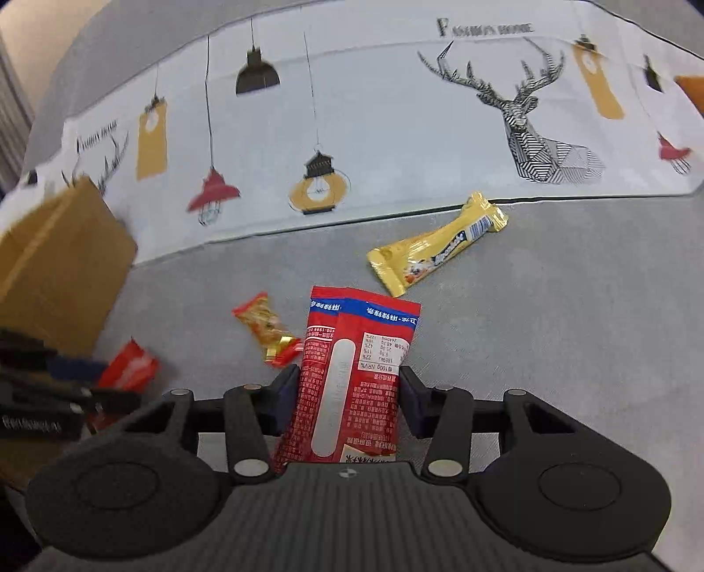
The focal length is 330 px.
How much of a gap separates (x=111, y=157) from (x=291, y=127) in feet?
1.017

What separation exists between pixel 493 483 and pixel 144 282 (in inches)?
15.20

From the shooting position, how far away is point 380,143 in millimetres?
321

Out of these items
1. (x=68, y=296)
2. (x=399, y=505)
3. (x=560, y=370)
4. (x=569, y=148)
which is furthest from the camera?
(x=569, y=148)

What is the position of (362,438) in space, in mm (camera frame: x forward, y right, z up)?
(121, 5, -56)

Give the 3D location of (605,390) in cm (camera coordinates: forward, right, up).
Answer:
(15.3, 16.0, -5.9)

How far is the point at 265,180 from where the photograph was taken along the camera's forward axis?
13.55 inches

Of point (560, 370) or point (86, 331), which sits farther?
point (86, 331)

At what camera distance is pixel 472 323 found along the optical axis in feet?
0.691

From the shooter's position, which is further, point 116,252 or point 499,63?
point 116,252

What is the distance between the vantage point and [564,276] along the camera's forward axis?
21.2 cm

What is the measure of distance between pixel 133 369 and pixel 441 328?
220 millimetres

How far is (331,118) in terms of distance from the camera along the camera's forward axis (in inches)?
13.04

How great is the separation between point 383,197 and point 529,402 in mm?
261

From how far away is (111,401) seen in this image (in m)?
0.163

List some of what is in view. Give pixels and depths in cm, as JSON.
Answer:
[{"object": "long printed red packet", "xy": [352, 374], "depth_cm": 13.5}]

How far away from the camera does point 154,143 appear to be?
36.2 cm

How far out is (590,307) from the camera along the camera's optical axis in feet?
0.627
